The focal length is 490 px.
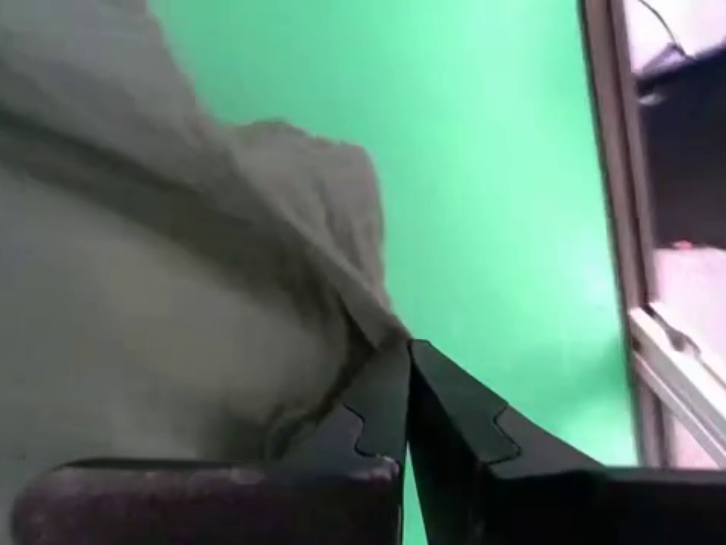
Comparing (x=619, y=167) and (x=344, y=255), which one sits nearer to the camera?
(x=344, y=255)

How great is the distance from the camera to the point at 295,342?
0.138 metres

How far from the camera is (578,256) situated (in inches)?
8.12

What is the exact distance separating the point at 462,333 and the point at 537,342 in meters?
0.037

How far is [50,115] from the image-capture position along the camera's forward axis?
0.113 metres

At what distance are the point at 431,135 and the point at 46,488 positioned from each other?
163mm

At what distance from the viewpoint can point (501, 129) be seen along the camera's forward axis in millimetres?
188

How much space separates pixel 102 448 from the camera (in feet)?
0.397

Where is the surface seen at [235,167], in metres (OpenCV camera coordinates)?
(-0.033, -0.027, 0.125)

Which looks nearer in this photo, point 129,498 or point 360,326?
point 129,498

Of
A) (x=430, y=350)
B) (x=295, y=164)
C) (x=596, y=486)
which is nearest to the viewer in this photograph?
(x=596, y=486)

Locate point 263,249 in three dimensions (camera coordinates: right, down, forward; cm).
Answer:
(-2.7, -0.6, 13.5)

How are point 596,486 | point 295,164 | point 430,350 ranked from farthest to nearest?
point 295,164
point 430,350
point 596,486

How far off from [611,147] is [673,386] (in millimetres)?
104

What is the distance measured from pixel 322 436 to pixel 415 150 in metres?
0.130

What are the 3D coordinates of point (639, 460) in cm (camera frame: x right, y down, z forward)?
(12.7, 8.7, 22.8)

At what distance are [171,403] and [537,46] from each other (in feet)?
0.599

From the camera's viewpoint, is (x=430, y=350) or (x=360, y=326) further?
(x=360, y=326)

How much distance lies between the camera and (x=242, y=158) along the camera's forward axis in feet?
0.420

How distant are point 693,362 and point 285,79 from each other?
198 mm

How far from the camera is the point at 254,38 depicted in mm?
151

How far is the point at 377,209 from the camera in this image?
0.482 ft

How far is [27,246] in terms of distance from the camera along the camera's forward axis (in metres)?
0.115
